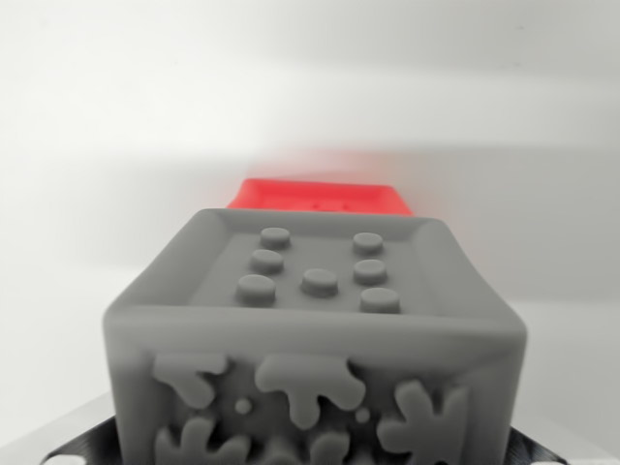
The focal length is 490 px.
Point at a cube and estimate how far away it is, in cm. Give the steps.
Position in the image: (313, 338)
Edges: (106, 337), (525, 337)
Apparent size = 525 - 106 = 419 px
True size ≈ 5.8 cm
Depth = focal length × true size / apparent size = 490 × 5.8 / 419 = 6.8 cm
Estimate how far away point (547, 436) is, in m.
0.081
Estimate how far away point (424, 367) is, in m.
0.069
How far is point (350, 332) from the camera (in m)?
0.068
